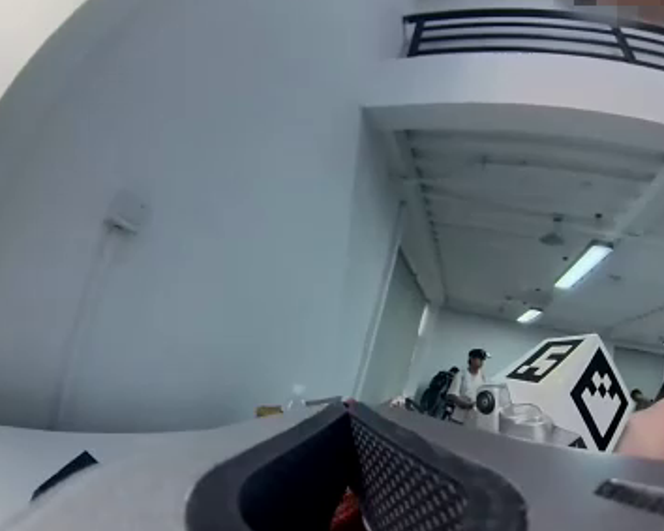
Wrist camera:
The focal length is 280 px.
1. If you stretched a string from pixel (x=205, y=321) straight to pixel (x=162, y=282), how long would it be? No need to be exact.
0.2 m
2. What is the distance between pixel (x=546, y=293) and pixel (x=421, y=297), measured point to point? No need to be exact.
1.8 m
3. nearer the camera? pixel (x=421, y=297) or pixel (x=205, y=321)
pixel (x=205, y=321)
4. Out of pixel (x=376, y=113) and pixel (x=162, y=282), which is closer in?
pixel (x=162, y=282)
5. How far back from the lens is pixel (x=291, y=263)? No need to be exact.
1.1 m
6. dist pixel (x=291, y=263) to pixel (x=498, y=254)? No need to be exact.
2.6 m
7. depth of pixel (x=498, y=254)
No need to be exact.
2.8 m
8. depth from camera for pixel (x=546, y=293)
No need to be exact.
3.2 m
